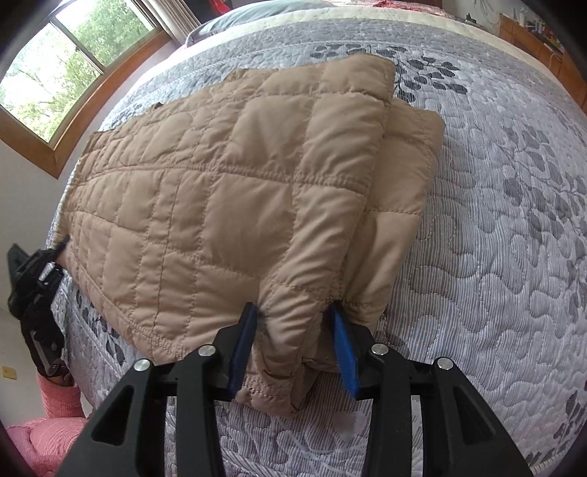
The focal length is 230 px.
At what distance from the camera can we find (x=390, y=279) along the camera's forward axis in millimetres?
104

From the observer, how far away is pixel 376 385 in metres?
0.06

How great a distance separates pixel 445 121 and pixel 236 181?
183 mm

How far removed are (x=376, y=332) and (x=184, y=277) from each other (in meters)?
0.12

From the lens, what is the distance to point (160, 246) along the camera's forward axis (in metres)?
0.13

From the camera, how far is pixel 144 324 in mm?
133

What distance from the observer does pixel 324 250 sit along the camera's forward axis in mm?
101

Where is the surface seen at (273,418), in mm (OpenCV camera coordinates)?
(-13, 112, 121)

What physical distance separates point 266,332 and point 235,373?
0.121ft

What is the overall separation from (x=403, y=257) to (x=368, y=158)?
5.2 cm

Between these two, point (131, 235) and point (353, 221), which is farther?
point (131, 235)

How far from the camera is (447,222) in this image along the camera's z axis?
0.402ft

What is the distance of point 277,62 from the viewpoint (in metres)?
0.23

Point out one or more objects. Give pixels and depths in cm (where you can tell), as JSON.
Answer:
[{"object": "tan quilted jacket", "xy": [235, 206], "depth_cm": 11.9}, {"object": "grey quilted bedspread", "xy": [495, 257]}]

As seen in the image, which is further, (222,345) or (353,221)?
(353,221)

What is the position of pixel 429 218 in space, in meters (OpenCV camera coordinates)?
(0.089, -0.022, 0.127)

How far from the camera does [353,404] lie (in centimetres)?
11.1

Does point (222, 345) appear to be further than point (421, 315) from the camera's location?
No
